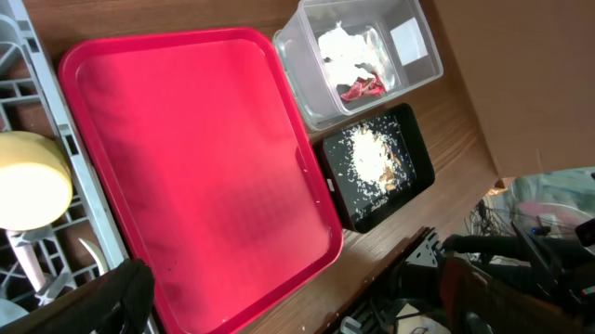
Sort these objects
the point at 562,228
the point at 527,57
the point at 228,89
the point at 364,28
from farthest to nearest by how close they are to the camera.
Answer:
1. the point at 562,228
2. the point at 527,57
3. the point at 364,28
4. the point at 228,89

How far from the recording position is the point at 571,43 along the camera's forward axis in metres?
0.644

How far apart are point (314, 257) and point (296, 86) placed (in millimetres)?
285

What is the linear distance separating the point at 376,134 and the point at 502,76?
0.429m

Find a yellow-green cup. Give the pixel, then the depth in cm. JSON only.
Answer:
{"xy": [30, 181], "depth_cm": 23.3}

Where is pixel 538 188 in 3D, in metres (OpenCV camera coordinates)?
(1.696, 0.146, 2.102)

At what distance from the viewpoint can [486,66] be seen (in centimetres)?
78.4

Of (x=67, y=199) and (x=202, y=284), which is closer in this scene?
(x=67, y=199)

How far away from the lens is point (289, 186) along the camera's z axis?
48.7 cm

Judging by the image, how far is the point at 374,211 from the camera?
0.580 meters

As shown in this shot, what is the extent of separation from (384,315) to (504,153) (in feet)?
1.996

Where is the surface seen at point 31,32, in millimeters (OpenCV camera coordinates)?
(-232, -119, 260)

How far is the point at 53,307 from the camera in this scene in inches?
2.49

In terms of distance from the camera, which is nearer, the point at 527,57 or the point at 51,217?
the point at 51,217

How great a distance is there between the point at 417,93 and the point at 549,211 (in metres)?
2.098

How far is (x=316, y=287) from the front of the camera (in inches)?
19.18

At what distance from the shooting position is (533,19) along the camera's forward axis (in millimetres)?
675

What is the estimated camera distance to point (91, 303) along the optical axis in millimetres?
69
